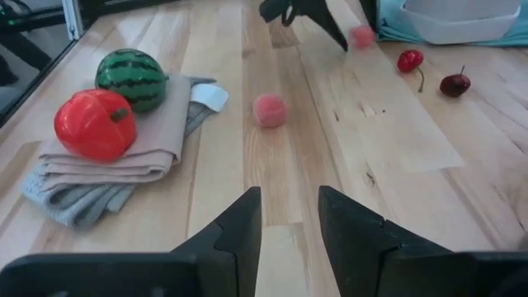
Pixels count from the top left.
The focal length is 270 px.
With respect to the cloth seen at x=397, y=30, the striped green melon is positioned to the left in the frame.
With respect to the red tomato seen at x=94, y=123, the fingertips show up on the right side of the frame.
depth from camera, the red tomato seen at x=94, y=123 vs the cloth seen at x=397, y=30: closer
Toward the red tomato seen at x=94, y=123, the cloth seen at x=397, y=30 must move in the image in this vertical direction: down.
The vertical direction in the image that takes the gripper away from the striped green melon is down.
